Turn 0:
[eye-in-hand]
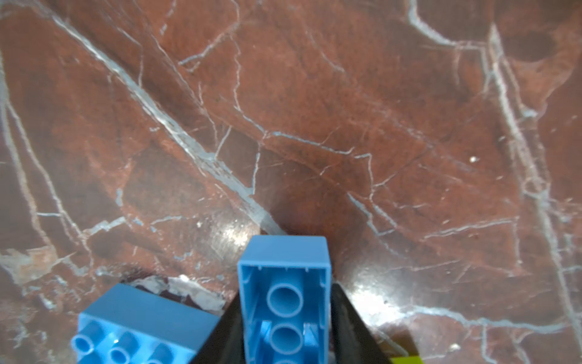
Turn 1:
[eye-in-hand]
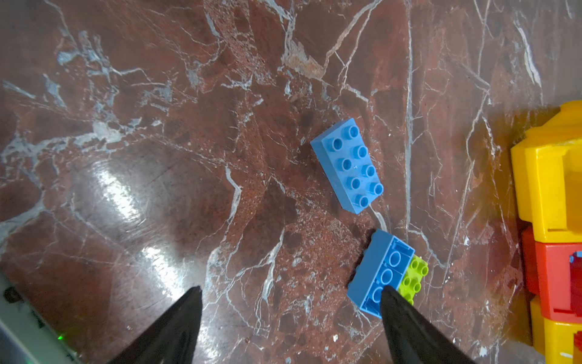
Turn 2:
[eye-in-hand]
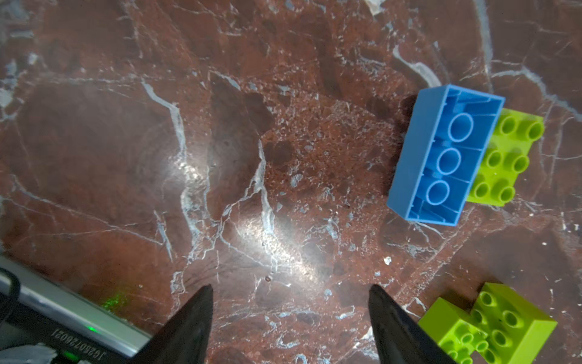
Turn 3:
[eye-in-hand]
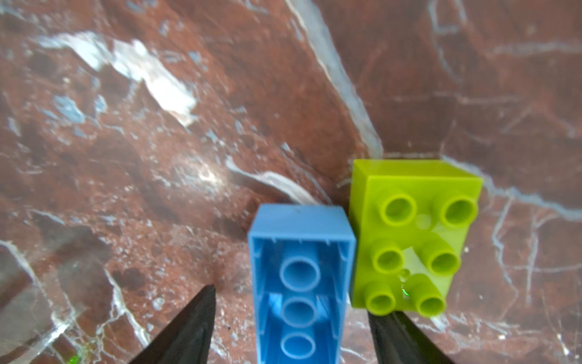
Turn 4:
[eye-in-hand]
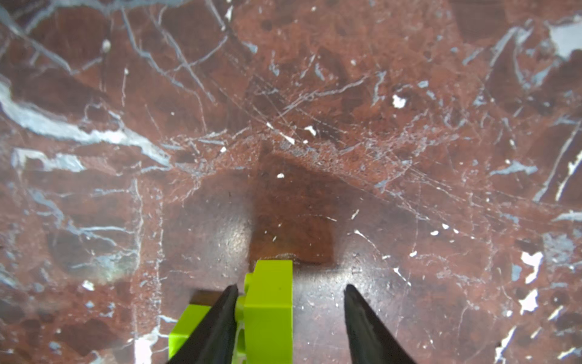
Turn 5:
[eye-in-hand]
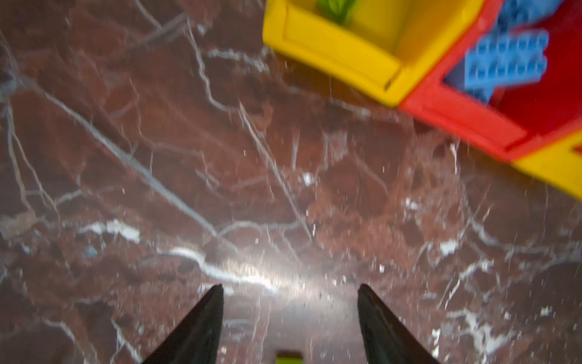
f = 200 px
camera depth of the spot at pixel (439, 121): 173 mm
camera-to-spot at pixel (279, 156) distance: 198 mm
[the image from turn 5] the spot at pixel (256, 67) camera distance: 186 mm
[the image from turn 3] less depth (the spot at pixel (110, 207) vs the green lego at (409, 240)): The green lego at (409, 240)
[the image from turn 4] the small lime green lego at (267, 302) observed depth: 78 mm
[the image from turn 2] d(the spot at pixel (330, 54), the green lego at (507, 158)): 108 mm
